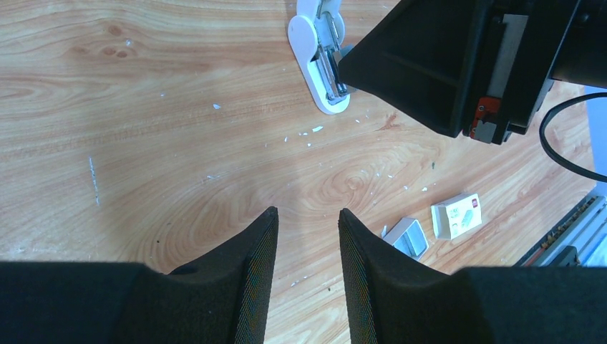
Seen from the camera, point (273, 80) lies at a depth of 7.7 in.
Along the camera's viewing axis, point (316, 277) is 8.3 in out.
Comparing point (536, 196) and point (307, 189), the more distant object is point (536, 196).
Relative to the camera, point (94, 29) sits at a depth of 5.7 in.
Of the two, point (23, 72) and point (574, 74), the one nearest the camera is point (574, 74).
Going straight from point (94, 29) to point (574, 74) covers 7.7 in.
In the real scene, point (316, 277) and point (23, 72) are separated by 7.4 in, point to point.
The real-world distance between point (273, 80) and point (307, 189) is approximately 2.9 in.
